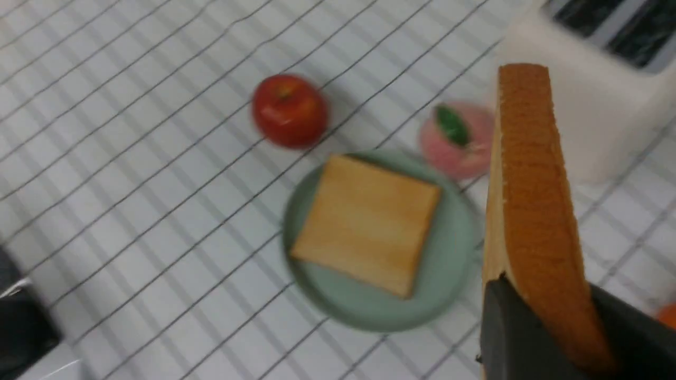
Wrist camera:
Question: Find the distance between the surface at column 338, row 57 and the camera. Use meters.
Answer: 0.571 m, roughly.

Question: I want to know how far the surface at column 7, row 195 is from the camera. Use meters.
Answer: It's roughly 0.554 m from the lens.

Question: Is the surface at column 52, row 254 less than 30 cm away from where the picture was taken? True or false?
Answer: false

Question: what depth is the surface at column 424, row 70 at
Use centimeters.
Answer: About 54.6 cm from the camera.

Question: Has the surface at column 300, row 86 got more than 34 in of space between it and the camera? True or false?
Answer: false

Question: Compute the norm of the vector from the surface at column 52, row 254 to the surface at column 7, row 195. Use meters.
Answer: About 0.104 m.

